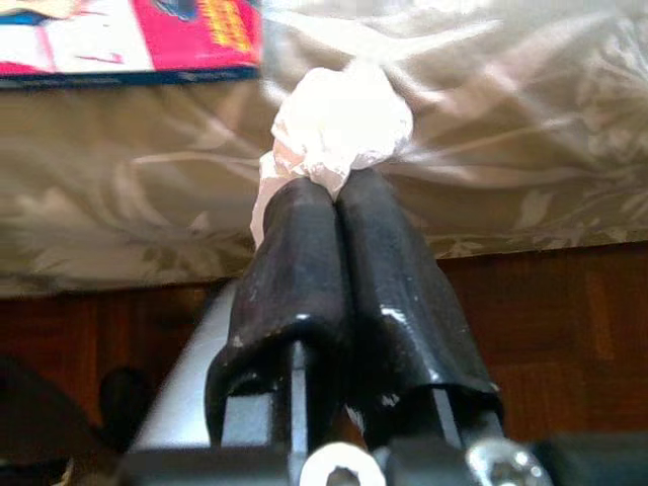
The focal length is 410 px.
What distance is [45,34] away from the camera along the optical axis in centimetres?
17.7

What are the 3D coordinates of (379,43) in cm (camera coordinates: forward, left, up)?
(18.5, -2.6, 9.2)

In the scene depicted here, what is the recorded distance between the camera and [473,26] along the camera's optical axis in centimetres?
18.3

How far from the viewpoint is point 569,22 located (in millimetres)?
182

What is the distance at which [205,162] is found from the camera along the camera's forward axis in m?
0.207

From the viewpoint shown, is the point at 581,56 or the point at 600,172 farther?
the point at 600,172

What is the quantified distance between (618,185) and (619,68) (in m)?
0.108

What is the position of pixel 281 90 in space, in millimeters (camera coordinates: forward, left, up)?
(190, 19, 72)

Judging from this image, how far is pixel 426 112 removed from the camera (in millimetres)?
199

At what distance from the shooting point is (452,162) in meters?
0.221

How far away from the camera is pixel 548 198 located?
272mm

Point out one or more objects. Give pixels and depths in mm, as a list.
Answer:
- crumpled white tissue (339, 126): 90 mm

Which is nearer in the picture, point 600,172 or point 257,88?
point 257,88

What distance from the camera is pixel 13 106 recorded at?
19.0cm

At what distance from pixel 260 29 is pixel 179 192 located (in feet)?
0.307

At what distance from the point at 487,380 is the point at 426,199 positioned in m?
0.198

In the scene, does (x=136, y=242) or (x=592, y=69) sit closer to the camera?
(x=592, y=69)

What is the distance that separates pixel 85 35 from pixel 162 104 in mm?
41
